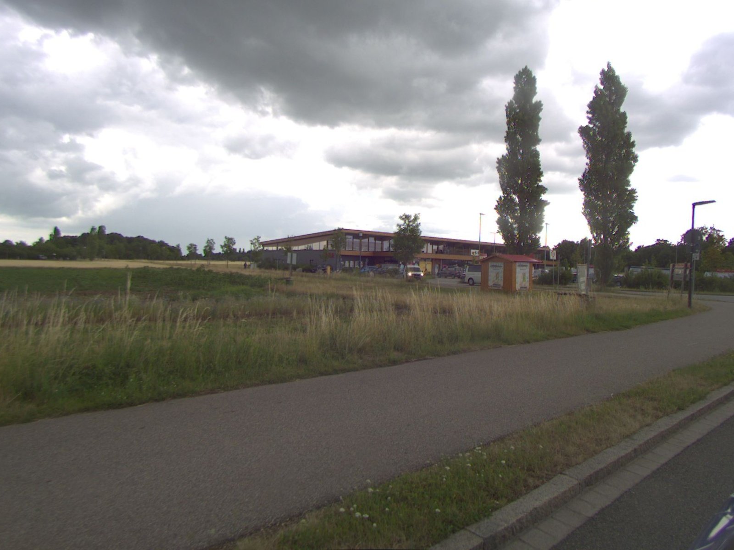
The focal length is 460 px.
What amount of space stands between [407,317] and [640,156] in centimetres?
2968

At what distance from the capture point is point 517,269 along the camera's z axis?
2840cm

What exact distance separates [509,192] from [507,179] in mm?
1094

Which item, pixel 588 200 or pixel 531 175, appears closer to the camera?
pixel 588 200

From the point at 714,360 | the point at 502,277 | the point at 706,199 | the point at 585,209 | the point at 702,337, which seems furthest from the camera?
the point at 585,209

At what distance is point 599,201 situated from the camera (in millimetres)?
30095

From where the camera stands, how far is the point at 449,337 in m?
9.06

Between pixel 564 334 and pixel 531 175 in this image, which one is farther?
pixel 531 175

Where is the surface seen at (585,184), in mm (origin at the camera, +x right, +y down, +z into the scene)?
(15150, -6058, 30967)

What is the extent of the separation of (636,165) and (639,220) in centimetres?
364

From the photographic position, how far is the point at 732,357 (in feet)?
22.0

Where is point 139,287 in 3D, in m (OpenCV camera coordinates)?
(-14.55, 0.79, 29.73)

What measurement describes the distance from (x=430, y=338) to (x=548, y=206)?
31825 mm

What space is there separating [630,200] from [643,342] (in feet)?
80.5

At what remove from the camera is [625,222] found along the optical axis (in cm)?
2957

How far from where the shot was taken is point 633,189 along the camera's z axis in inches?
1172

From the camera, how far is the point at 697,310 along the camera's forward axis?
16.3 metres

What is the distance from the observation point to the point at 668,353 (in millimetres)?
7862

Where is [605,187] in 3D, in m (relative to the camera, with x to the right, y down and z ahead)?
(16.27, -5.74, 30.42)

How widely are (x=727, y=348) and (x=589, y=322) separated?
366cm

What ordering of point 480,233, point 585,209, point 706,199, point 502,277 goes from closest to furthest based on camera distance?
1. point 706,199
2. point 502,277
3. point 585,209
4. point 480,233

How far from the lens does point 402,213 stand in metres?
48.6

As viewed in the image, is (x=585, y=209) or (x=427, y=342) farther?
(x=585, y=209)
